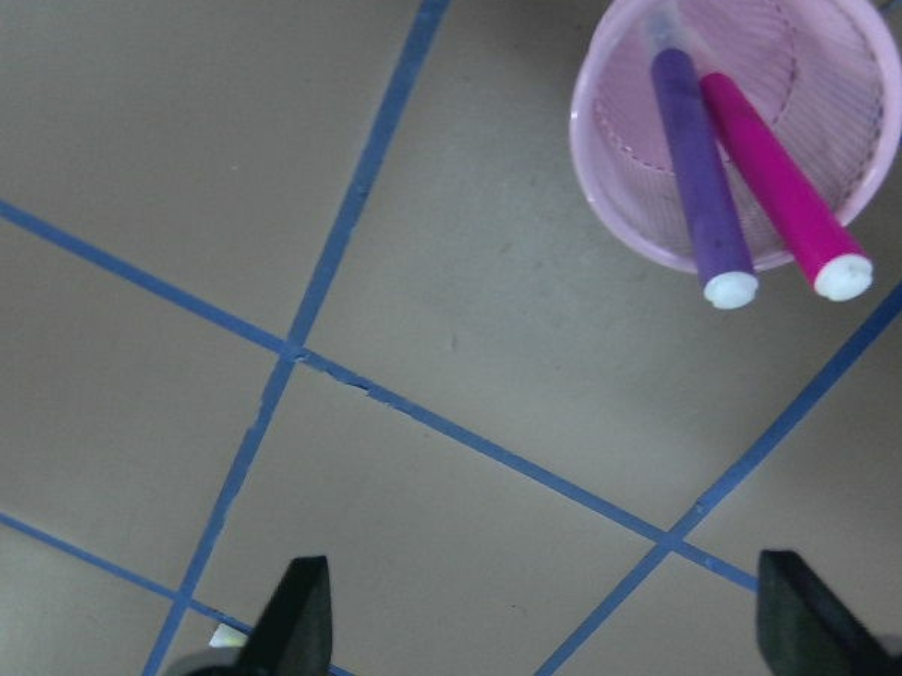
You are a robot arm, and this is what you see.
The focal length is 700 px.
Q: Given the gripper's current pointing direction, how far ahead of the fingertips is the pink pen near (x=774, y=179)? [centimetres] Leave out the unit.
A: 9.4
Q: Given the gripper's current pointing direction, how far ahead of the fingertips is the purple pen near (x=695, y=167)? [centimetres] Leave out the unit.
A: 10.4
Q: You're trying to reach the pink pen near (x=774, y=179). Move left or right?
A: right
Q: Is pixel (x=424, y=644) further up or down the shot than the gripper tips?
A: down
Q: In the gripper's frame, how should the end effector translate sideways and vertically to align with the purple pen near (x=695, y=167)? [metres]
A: right by 0.064, then up by 0.102
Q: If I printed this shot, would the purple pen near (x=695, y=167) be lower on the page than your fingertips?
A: no
